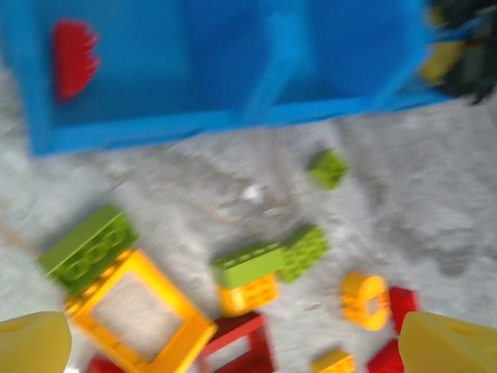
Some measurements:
Which way is the red brick at pixel (73,55) from the fingertips, left or right, and how far? (in centimetres) Leave out the unit. Positive means right.
Answer:
-10.4
Tool frame: the red brick at pixel (73,55)'s up/down offset from the tool axis? (in centimetres) Leave out the unit. Use signs: + is down.
Answer:
-6.1
How much does the wrist need to advance for the fingertips to be even with the red brick at pixel (73,55)? (in centimetres) Leave out the unit.
Answer:
17.2
